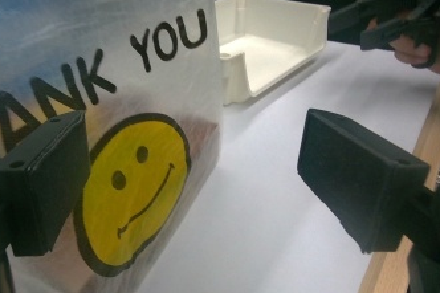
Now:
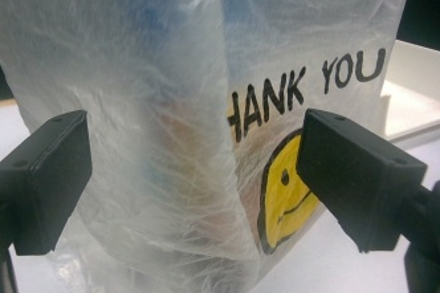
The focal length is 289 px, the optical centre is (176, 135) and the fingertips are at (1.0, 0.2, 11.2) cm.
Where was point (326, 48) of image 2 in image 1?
[125, 21]
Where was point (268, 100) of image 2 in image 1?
[50, 101]
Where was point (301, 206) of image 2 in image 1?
[156, 201]
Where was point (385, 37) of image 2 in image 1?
out of view
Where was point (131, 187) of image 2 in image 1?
out of view
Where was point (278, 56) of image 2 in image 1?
[44, 45]
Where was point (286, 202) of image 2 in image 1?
[131, 206]
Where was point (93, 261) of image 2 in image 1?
out of view
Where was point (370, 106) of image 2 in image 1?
[212, 71]
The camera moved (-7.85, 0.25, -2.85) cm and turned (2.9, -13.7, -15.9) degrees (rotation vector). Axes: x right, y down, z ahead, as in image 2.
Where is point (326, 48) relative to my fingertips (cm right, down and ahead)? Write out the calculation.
In image 1: (125, 21)
Lens distortion: small
Corrected for the turn = (125, 21) rotated by (-2.9, 13.7, 15.9) degrees = (225, 38)
Parallax in x = 225 − 326 = -101 px
Pixels from centre = 225 − 176 = 49 px
Depth = (focal length × move right − pixels from centre × move ahead) / parallax = (289 × (-7.85) − 49 × (-2.85)) / (-101) = (-2268.65 − (-139.65)) / (-101) = -2129 / (-101) = 21.1 cm
Right of the camera ≈ 11.1 cm
Down from the camera ≈ -6.4 cm
Offset = (right, down, depth) − fingertips = (11.1, -6.4, 21.1) − (1.0, 0.2, 11.2) = (10.1, -6.6, 9.9) cm
Is that point where the fingertips would close? no
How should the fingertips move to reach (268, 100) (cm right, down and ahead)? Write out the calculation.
In image 1: (50, 101)
Lens distortion: small
Corrected for the turn = (50, 101) rotated by (-2.9, 13.7, 15.9) degrees = (136, 96)
Parallax in x = 136 − 268 = -132 px
Pixels from centre = 136 − 176 = -40 px
Depth = (focal length × move right − pixels from centre × move ahead) / parallax = (289 × (-7.85) − (-40) × (-2.85)) / (-132) = (-2268.65 − 114) / (-132) = -2382.65 / (-132) = 18.1 cm
Right of the camera = (x − centre x) × depth / focal length = (268 − 176) × 18.1 / 289 = 5.8 cm
Down from the camera = (y − centre y) × depth / focal length = (100 − 135) × 18.1 / 289 = -2.2 cm
Offset = (right, down, depth) − fingertips = (5.8, -2.2, 18.1) − (1.0, 0.2, 11.2) = (4.8, -2.4, 6.9) cm
Is that point where the fingertips would close? no
